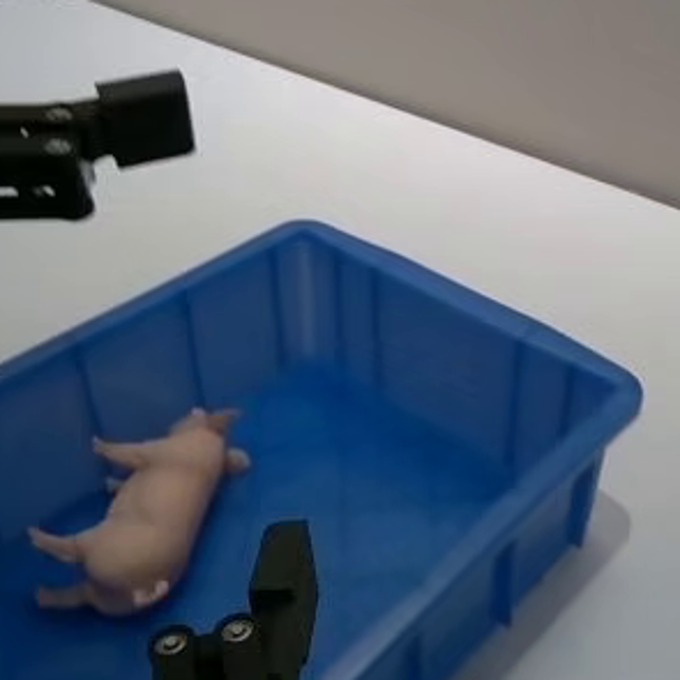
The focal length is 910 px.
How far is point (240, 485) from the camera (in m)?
0.36
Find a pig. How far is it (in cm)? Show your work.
Pixel: (130, 556)
Edges: (66, 607), (206, 412)
Apparent span = sqrt((206 - 66)^2 + (607 - 412)^2) = 240 px
Actual span: about 8.5 cm
Distance from the camera = focal length * actual span / apparent span = 910 * 8.5 / 240 = 32.2 cm
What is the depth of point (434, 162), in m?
0.60
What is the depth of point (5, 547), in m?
0.33
